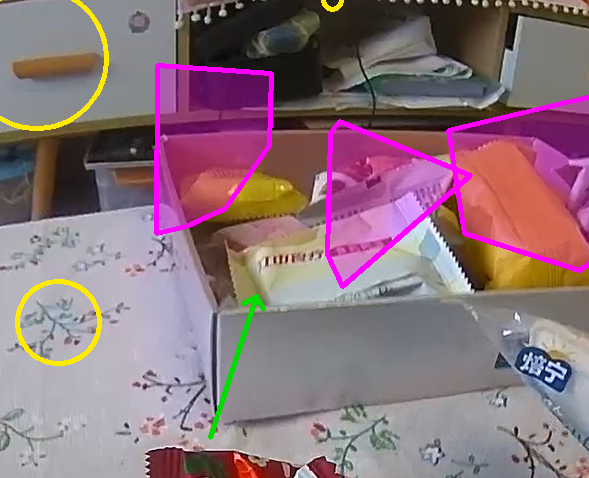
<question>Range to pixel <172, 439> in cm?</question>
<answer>23.3 centimetres</answer>
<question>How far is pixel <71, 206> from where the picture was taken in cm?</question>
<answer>113.0 centimetres</answer>
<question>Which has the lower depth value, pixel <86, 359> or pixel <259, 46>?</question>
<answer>Pixel <86, 359></answer>
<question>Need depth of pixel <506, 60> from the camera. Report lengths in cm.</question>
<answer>114.0 centimetres</answer>
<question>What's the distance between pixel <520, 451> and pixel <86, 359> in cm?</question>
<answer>17.8 centimetres</answer>
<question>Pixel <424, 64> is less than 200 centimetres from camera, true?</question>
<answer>Yes</answer>
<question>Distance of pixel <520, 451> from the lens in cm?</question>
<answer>22.9 centimetres</answer>
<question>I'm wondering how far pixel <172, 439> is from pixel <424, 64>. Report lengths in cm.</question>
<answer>101.9 centimetres</answer>
